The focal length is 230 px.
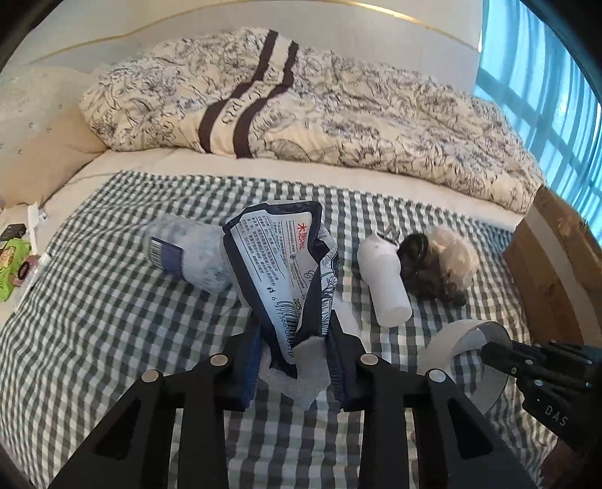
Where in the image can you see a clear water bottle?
(184, 256)

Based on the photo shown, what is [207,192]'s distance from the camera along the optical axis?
32.7 cm

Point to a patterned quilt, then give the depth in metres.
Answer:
(320, 105), 0.513 metres

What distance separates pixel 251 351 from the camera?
8.5 centimetres

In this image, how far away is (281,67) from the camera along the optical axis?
1.832 feet

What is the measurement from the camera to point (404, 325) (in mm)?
198

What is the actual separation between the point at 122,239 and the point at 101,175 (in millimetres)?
329

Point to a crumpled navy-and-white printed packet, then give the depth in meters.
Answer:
(286,263), 0.131 meters

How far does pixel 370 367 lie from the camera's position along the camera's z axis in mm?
72

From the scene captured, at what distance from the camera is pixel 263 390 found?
0.506ft

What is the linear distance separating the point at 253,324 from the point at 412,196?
14.86 inches

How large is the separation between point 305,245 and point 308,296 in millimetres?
39

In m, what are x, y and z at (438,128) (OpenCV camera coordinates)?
(0.408, -0.358, 0.472)

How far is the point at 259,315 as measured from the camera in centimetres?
10.7

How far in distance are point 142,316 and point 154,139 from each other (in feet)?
1.604

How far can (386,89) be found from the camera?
0.539 m

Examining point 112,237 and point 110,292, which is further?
point 112,237

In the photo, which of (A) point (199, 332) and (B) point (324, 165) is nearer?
(A) point (199, 332)

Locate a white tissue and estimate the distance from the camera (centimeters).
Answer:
[301, 380], 10.4 centimeters

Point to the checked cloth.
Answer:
[113, 320]

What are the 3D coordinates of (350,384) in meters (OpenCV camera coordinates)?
(0.020, 0.043, 0.069)

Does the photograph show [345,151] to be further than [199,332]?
Yes
